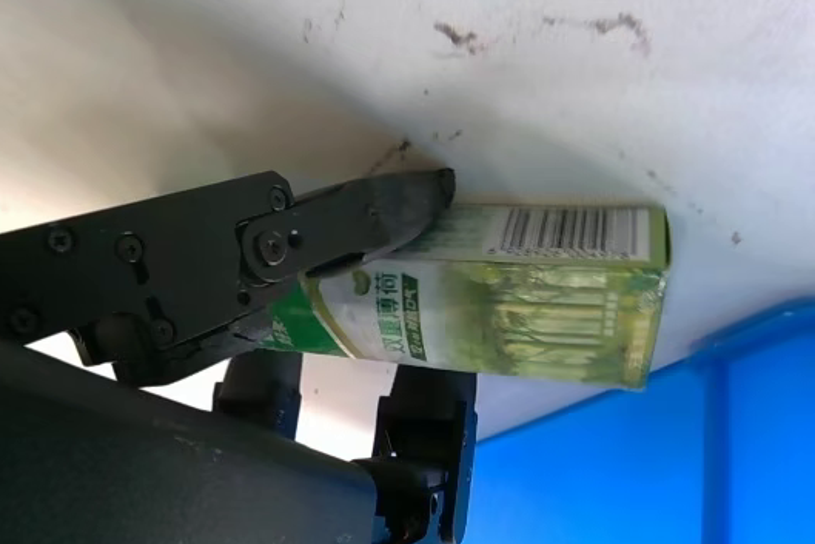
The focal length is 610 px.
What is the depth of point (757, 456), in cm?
14.5
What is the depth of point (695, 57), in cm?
10.3
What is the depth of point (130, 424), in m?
0.063
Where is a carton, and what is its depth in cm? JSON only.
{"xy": [507, 292], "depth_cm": 13.0}
